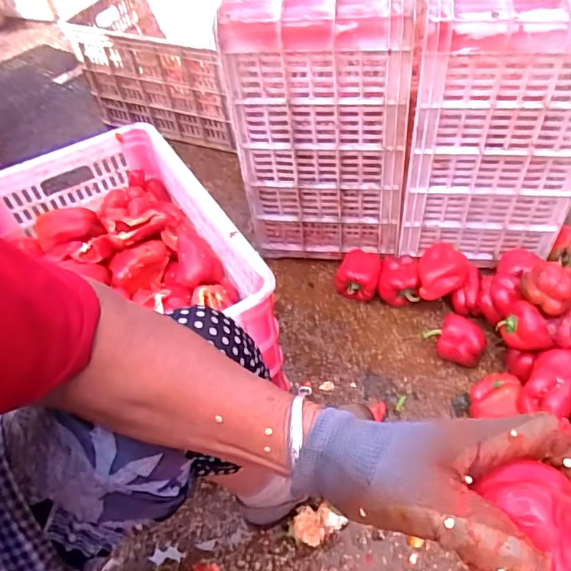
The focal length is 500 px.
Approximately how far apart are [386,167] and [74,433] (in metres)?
0.682

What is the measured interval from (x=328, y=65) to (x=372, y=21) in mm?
91

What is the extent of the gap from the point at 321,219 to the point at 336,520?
547 millimetres

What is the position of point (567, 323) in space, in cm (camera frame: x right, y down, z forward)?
(43.0, 5.7, 74.6)

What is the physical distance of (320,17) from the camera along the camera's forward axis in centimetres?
73.6

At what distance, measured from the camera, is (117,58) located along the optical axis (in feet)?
4.448

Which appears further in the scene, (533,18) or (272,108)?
(272,108)

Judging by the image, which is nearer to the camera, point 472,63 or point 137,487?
point 137,487

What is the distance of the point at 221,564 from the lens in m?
0.728

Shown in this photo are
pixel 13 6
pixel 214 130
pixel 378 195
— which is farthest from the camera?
pixel 13 6

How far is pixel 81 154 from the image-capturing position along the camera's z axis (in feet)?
3.168

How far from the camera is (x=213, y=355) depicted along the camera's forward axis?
13.15 inches

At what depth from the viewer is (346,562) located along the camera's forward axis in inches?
27.98

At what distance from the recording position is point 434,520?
0.762ft

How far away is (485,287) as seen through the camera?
911 mm

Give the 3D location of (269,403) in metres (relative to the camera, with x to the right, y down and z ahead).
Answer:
(-0.009, 0.071, 0.304)

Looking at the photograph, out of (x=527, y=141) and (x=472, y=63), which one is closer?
(x=472, y=63)

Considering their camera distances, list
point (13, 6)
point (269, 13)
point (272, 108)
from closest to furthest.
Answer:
point (269, 13) → point (272, 108) → point (13, 6)

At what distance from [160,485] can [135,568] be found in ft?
1.417

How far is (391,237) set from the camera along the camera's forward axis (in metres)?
1.003

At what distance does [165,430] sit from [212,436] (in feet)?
0.110

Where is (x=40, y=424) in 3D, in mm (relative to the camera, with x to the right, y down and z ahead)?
(-180, 103, 380)

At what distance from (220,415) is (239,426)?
0.013 meters
